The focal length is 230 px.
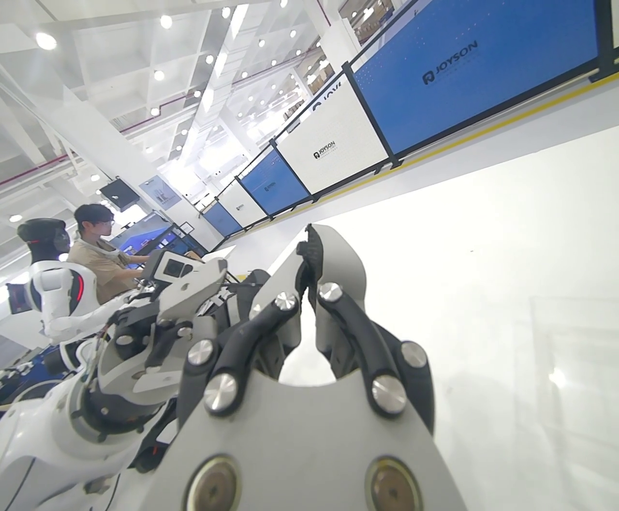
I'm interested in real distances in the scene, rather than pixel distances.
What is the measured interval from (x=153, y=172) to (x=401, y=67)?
443.4 centimetres

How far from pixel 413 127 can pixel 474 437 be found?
7.787 feet

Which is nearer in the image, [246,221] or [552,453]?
[552,453]

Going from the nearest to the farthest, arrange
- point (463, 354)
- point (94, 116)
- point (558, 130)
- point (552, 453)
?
1. point (552, 453)
2. point (463, 354)
3. point (558, 130)
4. point (94, 116)

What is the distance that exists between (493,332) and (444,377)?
6.2 centimetres

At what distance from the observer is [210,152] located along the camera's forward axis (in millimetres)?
5926

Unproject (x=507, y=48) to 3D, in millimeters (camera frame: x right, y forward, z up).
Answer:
(1310, 1450, 1350)

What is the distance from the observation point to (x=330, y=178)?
9.095 feet

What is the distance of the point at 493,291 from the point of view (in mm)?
232

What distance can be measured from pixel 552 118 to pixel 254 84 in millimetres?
6535

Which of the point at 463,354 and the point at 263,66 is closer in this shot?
the point at 463,354

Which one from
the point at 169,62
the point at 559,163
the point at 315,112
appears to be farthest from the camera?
the point at 169,62

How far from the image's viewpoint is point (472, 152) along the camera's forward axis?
159.1 centimetres

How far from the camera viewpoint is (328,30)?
20.751 feet

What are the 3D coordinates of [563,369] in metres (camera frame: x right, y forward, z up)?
(0.185, 0.159, -0.090)

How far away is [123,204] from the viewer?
3964mm

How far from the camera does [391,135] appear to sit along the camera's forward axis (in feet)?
6.982

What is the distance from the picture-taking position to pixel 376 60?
1794 millimetres

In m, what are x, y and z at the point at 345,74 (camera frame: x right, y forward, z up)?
(0.300, 1.956, 1.562)

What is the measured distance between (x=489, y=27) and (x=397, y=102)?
0.675 metres

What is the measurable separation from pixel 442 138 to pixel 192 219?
4.320 metres

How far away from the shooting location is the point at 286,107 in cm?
628.0

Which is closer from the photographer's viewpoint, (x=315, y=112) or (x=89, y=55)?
(x=315, y=112)
